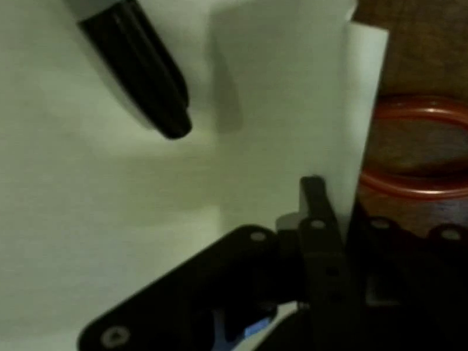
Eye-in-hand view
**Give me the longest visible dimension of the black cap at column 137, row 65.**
~5.0 cm.

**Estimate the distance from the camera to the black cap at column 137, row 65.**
~13.2 cm.

